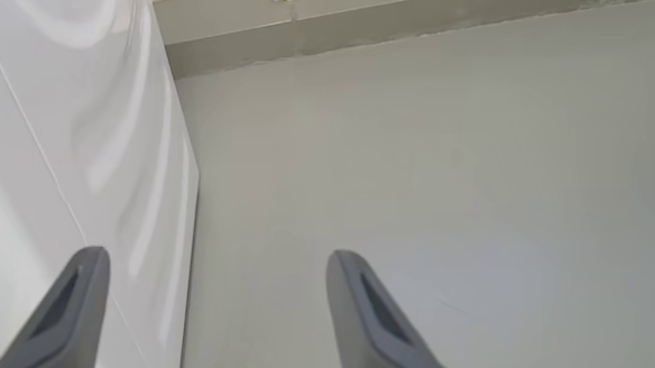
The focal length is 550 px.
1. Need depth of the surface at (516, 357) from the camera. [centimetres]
47.6 centimetres
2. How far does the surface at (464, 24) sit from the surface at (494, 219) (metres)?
0.401 metres
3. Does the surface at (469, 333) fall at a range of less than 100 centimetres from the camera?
Yes
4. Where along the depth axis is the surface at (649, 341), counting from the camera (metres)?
0.477 metres
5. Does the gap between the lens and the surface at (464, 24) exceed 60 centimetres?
Yes
